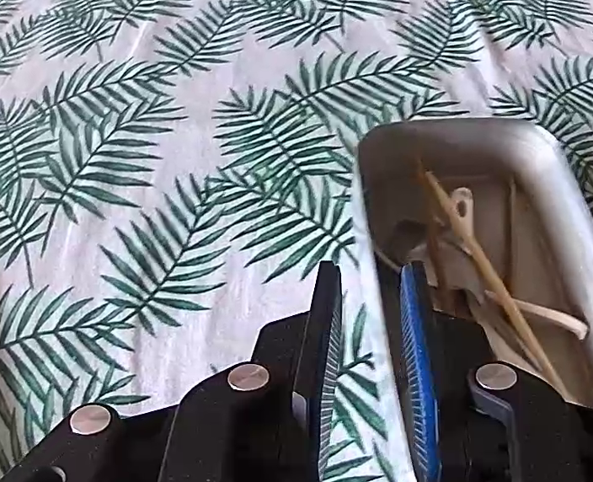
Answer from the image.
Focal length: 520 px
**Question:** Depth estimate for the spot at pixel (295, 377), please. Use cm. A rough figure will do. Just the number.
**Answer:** 9

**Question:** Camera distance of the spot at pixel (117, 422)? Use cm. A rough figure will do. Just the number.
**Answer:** 8

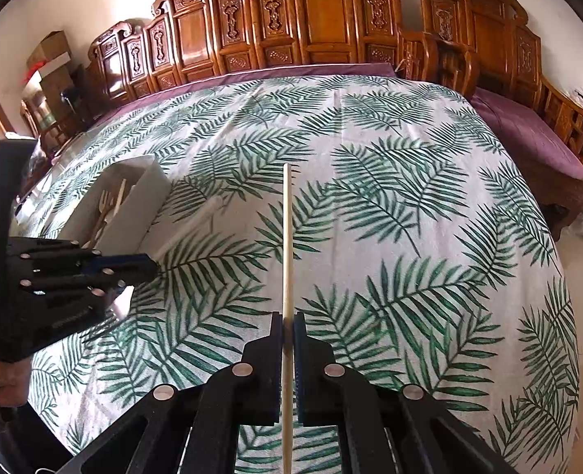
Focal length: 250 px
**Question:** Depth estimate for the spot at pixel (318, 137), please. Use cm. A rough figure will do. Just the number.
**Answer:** 34

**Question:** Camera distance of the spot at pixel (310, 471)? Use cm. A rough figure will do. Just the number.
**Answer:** 11

